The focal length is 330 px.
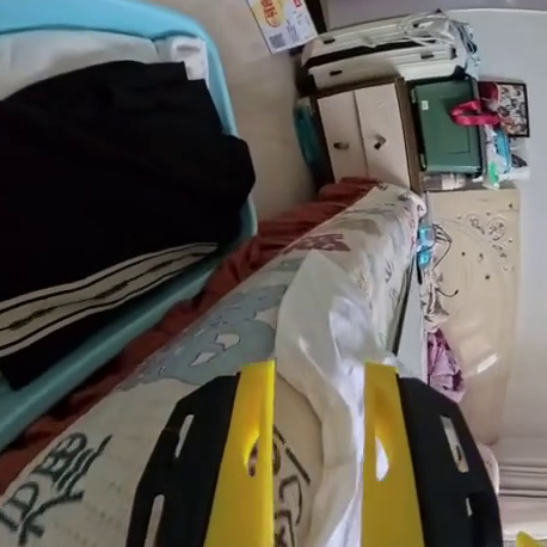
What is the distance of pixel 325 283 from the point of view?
359mm

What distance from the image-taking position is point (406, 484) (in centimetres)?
6.2

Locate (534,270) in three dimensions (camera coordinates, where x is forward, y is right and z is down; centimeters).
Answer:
(178.7, 168.1, -11.4)

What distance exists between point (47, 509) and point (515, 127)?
2.372 metres

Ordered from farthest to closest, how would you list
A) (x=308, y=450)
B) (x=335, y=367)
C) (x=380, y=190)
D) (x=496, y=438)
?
(x=496, y=438) → (x=380, y=190) → (x=335, y=367) → (x=308, y=450)

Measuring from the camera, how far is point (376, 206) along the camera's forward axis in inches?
43.21

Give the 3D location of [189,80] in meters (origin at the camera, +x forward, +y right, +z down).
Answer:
(0.442, -0.122, -0.276)

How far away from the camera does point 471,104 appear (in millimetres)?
1422

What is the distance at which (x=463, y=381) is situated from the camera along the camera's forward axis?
6.451 ft

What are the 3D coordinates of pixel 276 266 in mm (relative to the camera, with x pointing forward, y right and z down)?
(406, 3, -8)

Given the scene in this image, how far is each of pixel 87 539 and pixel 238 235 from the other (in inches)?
19.04

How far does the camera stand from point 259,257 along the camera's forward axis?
0.537m

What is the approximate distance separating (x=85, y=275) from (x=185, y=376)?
0.183m

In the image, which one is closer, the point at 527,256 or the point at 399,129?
the point at 399,129

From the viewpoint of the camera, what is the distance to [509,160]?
151.6 centimetres

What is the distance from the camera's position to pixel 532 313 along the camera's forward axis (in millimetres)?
1859

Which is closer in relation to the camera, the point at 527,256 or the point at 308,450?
the point at 308,450

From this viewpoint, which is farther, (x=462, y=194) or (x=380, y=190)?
(x=462, y=194)

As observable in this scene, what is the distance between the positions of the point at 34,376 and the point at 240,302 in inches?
7.93

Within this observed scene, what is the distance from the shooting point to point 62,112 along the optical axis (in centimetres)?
27.0

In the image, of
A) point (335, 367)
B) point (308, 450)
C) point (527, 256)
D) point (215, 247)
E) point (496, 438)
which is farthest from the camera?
point (496, 438)

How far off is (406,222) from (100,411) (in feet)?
3.680

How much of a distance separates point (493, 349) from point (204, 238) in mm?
2331
